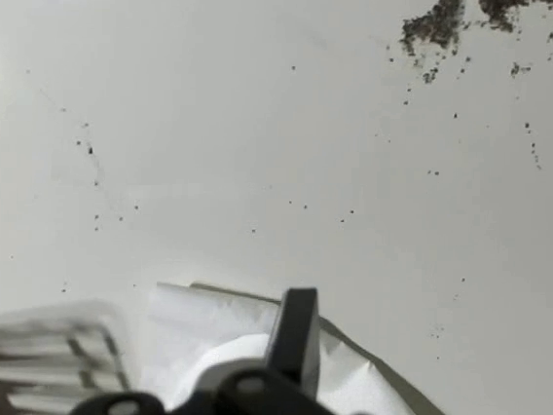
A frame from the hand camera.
Find the distance between the spot at pixel [66, 35] and the camera. Reply in plain English.
I'd estimate 33.6 centimetres.

the depth at the spot at pixel [138, 27]? Reply in plain English.
The camera is 32.6 centimetres from the spot at pixel [138, 27].

the depth at the spot at pixel [538, 371]? Reply in plain English.
Roughly 32.4 centimetres.

Next: the spot at pixel [234, 394] or the spot at pixel [422, 393], which is closer to the camera? Reply in plain English.
The nearer one is the spot at pixel [234, 394].

Depth to the spot at pixel [77, 206], please. Reply in plain English.
I'd say 35.8 centimetres.

Compute the depth of the spot at pixel [80, 219] in camera coordinates. Reply in plain English.
The depth is 36.0 centimetres.

